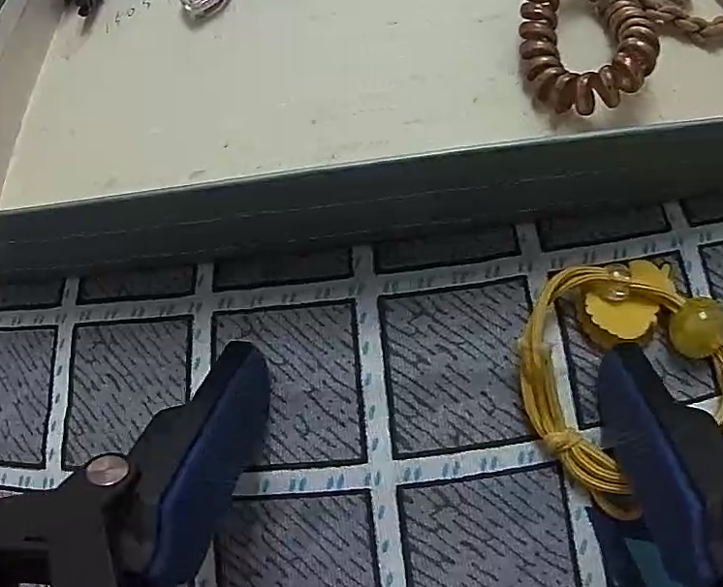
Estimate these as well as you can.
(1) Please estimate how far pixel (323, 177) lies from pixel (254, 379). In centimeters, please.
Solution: 4.3 cm.
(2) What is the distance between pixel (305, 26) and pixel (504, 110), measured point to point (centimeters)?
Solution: 6.8 cm.
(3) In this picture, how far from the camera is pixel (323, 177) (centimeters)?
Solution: 11.0 cm.
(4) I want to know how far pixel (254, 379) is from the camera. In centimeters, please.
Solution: 12.0 cm.
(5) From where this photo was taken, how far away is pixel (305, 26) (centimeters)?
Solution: 17.0 cm.
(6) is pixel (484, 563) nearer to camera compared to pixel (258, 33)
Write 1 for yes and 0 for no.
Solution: 1
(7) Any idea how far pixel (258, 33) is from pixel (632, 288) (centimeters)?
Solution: 13.1 cm.
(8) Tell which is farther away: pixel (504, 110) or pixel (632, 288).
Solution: Pixel (504, 110).
